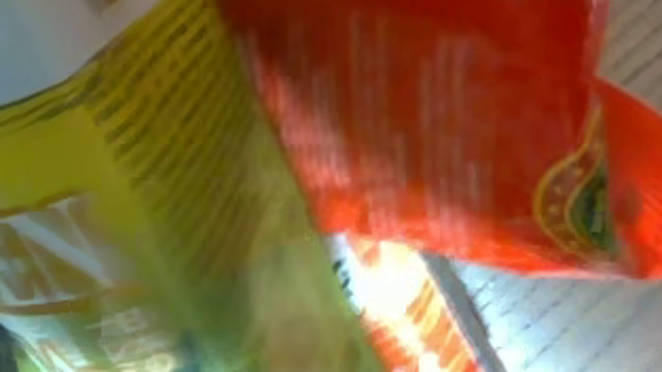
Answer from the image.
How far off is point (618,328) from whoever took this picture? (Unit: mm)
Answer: 188 millimetres.
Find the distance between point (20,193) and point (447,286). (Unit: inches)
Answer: 4.5 inches.
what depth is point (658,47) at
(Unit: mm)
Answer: 157 millimetres.
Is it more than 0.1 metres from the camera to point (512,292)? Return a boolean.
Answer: True
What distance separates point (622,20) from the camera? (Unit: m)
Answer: 0.153 metres.
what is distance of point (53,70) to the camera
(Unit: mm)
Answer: 71 millimetres.
